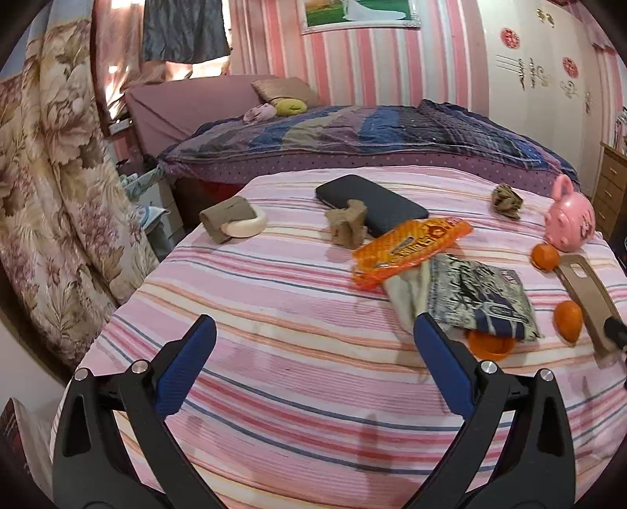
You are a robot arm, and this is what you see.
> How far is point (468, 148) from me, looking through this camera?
64.9 centimetres.
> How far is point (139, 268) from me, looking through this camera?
38.0 centimetres.
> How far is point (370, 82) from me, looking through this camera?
212.9 centimetres.
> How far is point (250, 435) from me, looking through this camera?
11.1 centimetres.
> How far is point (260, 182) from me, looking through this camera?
43.9 centimetres.
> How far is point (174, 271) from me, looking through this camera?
24.5 centimetres.
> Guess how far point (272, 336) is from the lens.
17.5 centimetres.
